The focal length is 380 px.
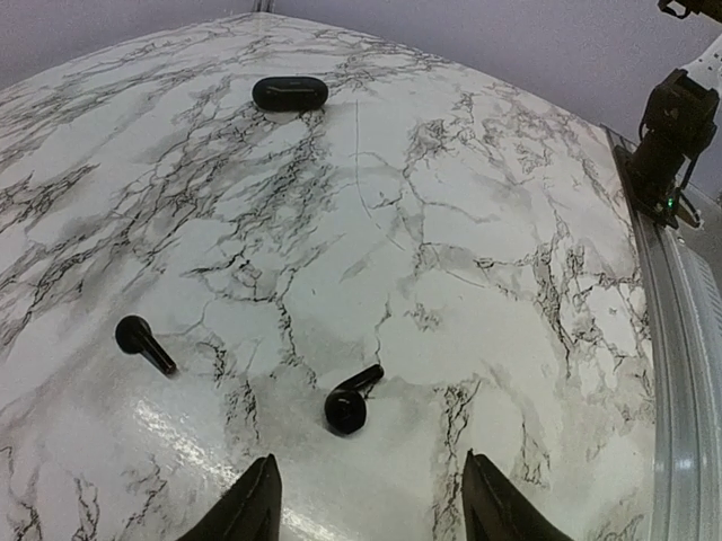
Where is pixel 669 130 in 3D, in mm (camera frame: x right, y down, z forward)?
(342, -168, 316)

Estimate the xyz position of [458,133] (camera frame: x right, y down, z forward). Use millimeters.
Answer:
(85, -137, 336)

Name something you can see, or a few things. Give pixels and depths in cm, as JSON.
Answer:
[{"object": "tabletop", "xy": [474, 225], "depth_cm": 23.8}]

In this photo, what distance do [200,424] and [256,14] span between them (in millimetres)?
777

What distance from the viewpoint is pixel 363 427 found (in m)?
0.136

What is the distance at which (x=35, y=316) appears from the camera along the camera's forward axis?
0.131 metres

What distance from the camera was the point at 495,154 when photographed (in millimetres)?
321

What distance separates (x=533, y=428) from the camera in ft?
0.483

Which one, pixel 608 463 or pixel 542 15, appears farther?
pixel 542 15

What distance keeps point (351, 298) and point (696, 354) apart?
25.6 centimetres

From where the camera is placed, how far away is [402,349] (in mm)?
164

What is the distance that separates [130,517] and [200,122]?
274 mm

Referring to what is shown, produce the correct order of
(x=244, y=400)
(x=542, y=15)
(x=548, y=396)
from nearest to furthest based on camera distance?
1. (x=244, y=400)
2. (x=548, y=396)
3. (x=542, y=15)

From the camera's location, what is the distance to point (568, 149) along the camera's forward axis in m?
0.390

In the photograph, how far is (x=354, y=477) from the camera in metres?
0.123

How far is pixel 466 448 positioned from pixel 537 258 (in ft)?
0.458

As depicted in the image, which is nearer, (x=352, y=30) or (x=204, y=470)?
(x=204, y=470)

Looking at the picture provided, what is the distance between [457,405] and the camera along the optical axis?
150mm
